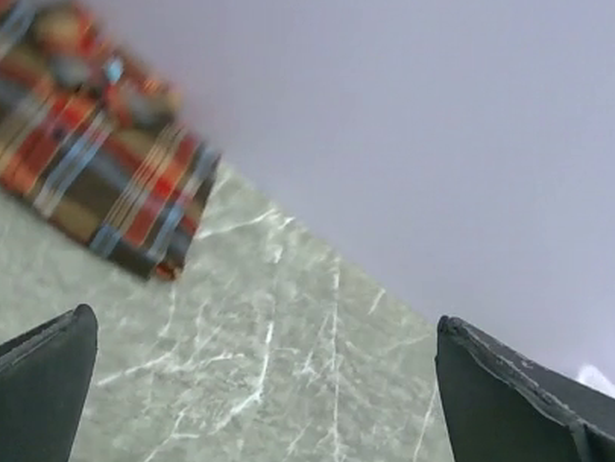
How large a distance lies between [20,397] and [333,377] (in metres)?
0.627

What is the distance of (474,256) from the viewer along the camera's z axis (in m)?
0.792

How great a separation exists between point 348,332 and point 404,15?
386 mm

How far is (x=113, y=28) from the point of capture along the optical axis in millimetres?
657

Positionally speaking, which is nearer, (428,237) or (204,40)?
(204,40)

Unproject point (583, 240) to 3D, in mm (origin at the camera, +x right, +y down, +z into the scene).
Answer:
(340, 13, 739)

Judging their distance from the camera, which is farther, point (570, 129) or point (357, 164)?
point (357, 164)

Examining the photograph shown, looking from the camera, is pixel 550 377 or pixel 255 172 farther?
pixel 255 172

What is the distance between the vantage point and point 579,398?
0.302ft

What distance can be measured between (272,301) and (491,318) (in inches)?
14.13

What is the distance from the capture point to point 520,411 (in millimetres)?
95

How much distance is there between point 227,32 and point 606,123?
407 mm

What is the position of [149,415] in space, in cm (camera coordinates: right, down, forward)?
(-14.4, 16.8, 52.9)

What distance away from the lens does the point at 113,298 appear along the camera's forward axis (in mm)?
559

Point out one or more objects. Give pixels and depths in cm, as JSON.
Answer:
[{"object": "plaid shirt", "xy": [47, 129], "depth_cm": 54.9}]

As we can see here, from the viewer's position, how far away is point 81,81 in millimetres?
588

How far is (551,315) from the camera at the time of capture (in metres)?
0.845

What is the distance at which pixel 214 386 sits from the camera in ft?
1.939
